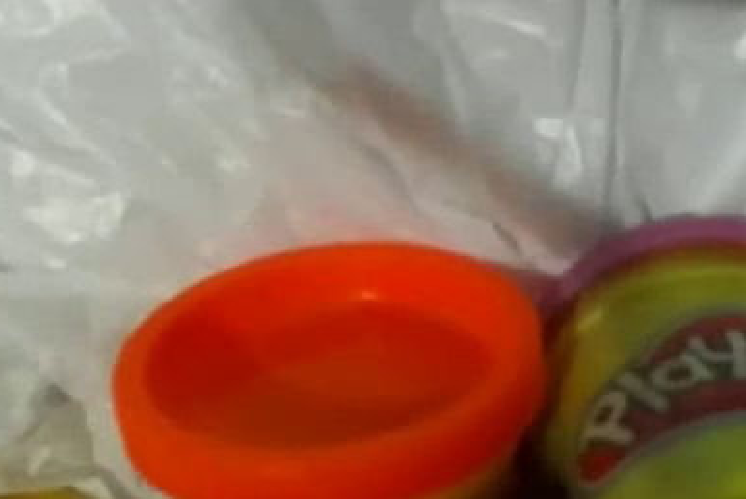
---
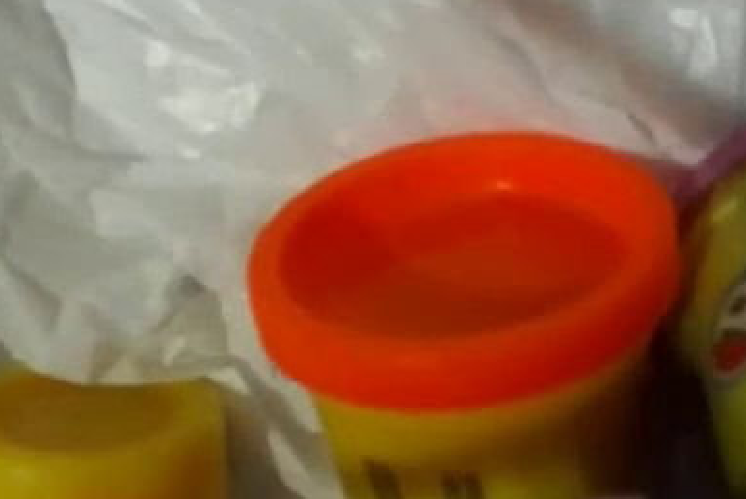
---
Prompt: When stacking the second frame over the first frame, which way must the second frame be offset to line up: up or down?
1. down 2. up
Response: 1

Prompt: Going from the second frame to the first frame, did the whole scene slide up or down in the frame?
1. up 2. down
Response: 2

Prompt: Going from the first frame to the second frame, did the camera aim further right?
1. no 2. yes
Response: 1

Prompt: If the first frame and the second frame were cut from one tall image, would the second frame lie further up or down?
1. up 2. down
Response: 2

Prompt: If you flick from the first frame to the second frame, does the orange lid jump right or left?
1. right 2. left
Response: 1

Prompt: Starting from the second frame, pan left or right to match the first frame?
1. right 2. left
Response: 1

